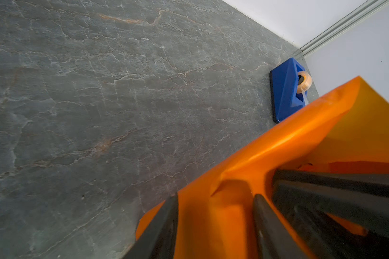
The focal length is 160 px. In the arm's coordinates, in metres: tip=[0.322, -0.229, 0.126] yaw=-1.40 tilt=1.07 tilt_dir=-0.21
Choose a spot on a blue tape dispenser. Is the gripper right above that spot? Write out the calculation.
Blue tape dispenser: pixel (286, 92)
Going straight down, the gripper lands at: (210, 207)
Gap right in the picture ≈ 0.260 m
Gap up in the picture ≈ 0.216 m
Picture right, in the arm's axes = (cos(yaw), sin(yaw)) = (cos(-1.40), sin(-1.40)) = (0.170, -0.985)
Picture up, in the arm's axes = (-sin(yaw), cos(yaw)) = (0.985, 0.170)
Move = gap right · picture right + gap up · picture up = 0.260 · (0.170, -0.985) + 0.216 · (0.985, 0.170) = (0.257, -0.219) m
Goal = tip + move = (0.322, -0.229) + (0.257, -0.219) = (0.579, -0.448) m
Length of the move = √(0.257² + (-0.219)²) = 0.338 m
Lined up (within 0.02 m)? 0.338 ≥ 0.02, so no
